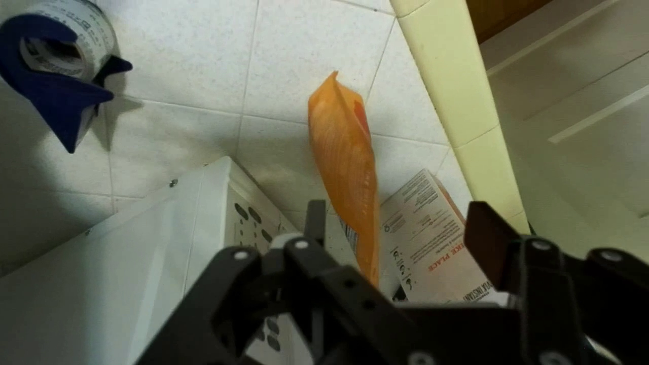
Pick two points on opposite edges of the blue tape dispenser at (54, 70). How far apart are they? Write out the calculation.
Actual span ~ 7.4 cm
Endpoints: (25, 98), (108, 22)
Span in the image = sqrt((108 - 25)**2 + (98 - 22)**2) = 113 px
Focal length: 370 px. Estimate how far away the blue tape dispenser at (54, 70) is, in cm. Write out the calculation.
Distance from the camera = focal length * actual span / span in the image = 370 * 7.4 / 113 = 24.2 cm
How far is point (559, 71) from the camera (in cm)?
100.4
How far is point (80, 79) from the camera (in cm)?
23.9
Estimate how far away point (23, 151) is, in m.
0.31
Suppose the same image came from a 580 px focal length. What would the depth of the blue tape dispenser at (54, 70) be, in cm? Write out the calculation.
Distance from the camera = focal length * actual span / span in the image = 580 * 7.4 / 113 = 38.0 cm
